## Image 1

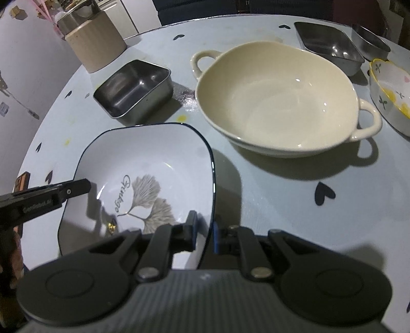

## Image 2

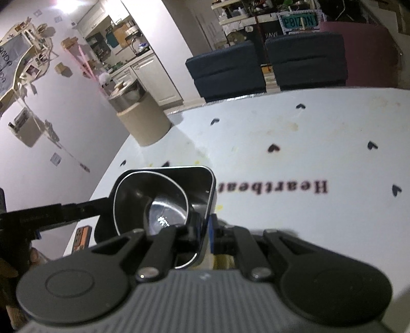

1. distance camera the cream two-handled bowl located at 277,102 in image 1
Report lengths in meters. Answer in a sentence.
The cream two-handled bowl located at 277,102 in image 1 sits about 0.223m away.
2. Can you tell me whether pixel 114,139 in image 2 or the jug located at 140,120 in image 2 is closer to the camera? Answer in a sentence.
Pretty sure it's the jug located at 140,120 in image 2.
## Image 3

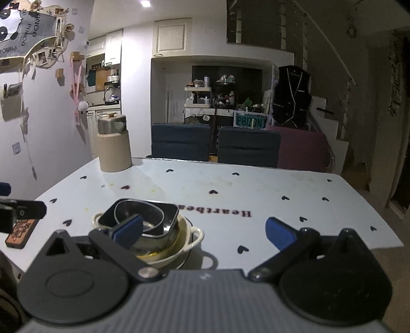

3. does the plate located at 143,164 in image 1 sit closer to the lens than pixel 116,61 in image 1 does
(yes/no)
yes
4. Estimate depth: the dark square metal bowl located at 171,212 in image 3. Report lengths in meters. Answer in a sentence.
It's about 0.340m away.
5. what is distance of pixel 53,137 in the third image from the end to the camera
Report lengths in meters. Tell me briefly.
Looks like 0.336m.
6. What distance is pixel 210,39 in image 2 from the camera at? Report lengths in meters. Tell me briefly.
Estimated at 1.938m.
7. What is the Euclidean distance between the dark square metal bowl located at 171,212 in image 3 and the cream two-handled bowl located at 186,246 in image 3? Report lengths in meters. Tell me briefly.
Around 0.069m.
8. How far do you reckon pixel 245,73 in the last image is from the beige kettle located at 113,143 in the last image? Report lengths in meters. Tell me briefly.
Estimated: 2.122m.
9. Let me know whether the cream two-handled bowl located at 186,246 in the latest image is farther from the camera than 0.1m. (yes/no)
yes
